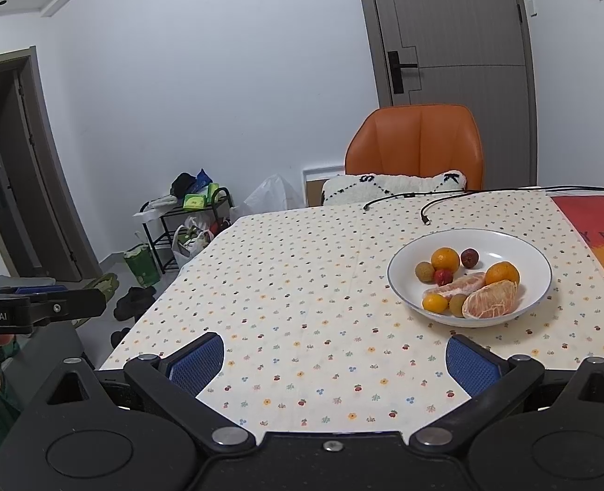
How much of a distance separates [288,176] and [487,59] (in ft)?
4.449

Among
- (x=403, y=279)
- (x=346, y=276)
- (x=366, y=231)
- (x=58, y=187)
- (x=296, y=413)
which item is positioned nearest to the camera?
(x=296, y=413)

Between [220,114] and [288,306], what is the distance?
183.8cm

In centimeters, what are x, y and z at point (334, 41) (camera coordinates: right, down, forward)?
(15.4, -111.4, 166.3)

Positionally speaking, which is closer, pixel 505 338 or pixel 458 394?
pixel 458 394

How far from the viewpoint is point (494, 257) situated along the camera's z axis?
1.431 feet

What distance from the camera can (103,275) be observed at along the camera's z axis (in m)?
2.674

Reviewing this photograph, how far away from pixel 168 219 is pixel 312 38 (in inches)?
60.82

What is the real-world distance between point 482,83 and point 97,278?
3.180 m

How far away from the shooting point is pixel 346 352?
370mm

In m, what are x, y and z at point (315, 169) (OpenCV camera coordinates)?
(0.078, -0.453, 2.034)

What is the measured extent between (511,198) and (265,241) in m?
0.516

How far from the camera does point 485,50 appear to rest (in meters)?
1.456

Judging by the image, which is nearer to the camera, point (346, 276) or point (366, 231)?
point (346, 276)

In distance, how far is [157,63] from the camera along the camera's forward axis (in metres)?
1.918

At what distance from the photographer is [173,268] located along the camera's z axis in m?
2.344

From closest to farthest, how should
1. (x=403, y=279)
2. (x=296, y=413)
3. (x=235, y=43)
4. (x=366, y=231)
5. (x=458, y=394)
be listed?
(x=458, y=394)
(x=296, y=413)
(x=403, y=279)
(x=366, y=231)
(x=235, y=43)

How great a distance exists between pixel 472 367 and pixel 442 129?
1066 mm

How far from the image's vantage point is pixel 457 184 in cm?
92.9

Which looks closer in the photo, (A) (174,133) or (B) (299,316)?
(B) (299,316)

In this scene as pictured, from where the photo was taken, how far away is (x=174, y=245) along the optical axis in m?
2.086

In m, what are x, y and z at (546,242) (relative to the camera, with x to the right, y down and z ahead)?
(0.388, -0.006, 0.456)

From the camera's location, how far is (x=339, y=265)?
1.786 feet
